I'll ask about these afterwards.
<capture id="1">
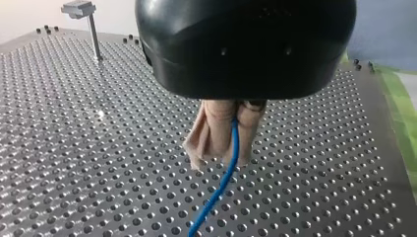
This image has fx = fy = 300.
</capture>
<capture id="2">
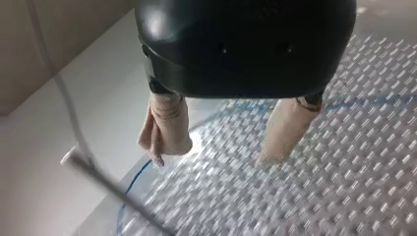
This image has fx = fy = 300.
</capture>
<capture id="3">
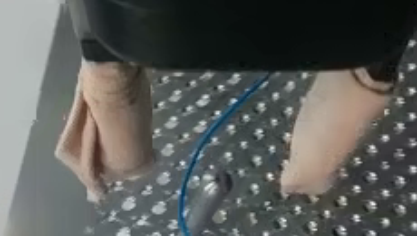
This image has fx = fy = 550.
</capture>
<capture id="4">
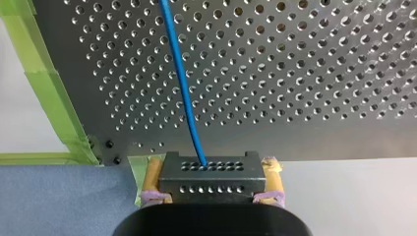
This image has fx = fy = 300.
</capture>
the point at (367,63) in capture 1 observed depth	0.66 meters.
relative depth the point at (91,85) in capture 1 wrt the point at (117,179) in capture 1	0.19 meters.
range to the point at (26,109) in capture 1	0.46 meters.
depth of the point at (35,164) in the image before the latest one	0.36 meters.
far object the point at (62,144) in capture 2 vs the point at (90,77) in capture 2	The point at (90,77) in capture 2.
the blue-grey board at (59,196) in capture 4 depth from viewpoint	0.50 meters.
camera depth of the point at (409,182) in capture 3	0.38 meters.
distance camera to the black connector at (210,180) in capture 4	0.10 meters.
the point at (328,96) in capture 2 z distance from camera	0.38 meters.
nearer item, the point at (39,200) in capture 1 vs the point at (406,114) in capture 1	The point at (39,200) in capture 1.
